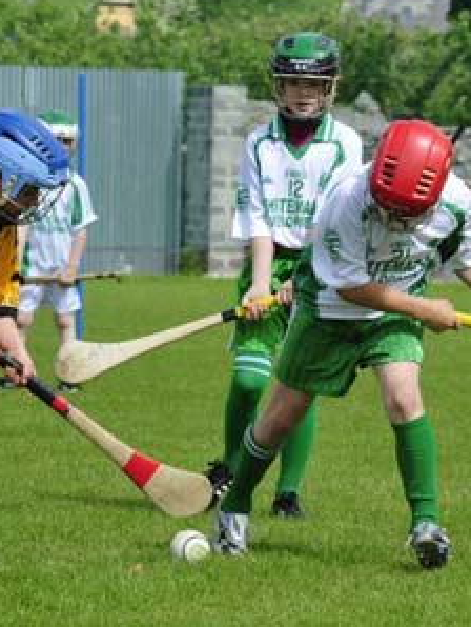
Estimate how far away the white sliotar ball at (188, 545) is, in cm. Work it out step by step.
Edges: (169, 546), (211, 546)
True span ≈ 14.5 cm
Apparent span = 211 − 169 = 42 px
Focal length ≈ 4960 px
Distance from the camera = focal length × true span / apparent span = 4960 × 14.5 / 42 = 1712.4 cm
